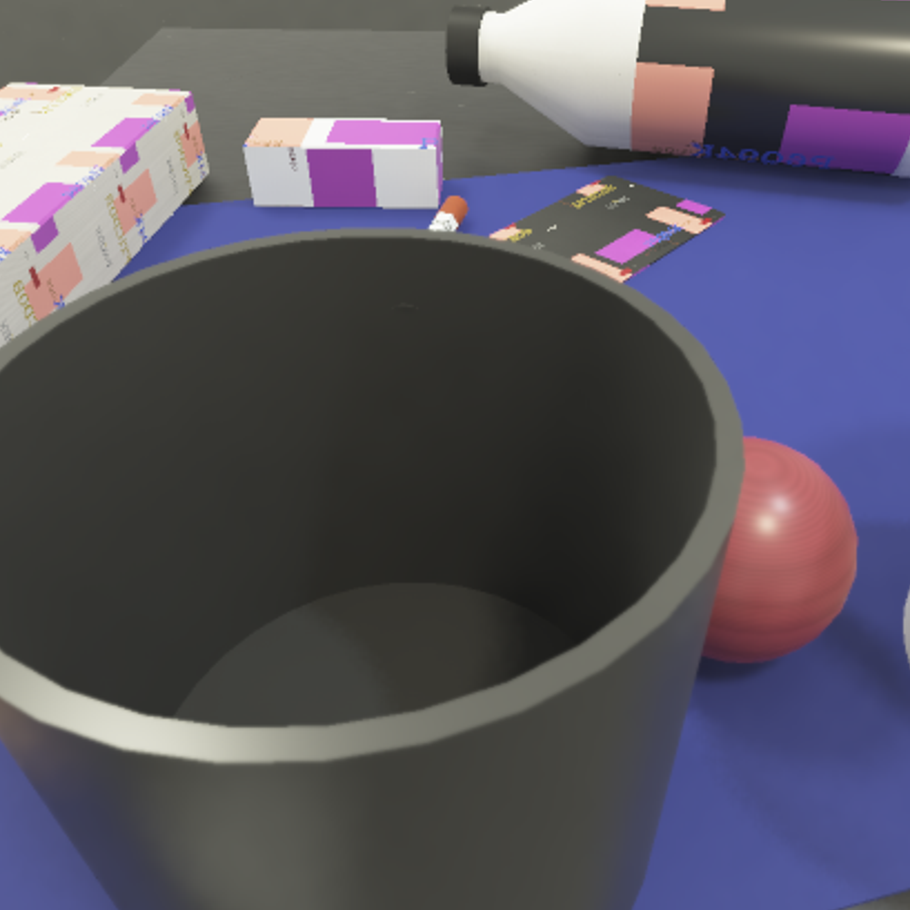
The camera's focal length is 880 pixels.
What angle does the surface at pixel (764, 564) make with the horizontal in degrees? 50
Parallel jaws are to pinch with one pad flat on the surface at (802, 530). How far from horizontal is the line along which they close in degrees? 53
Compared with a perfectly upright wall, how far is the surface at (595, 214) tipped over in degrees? 90
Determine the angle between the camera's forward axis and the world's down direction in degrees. 50
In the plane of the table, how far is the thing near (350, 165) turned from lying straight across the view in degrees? 3
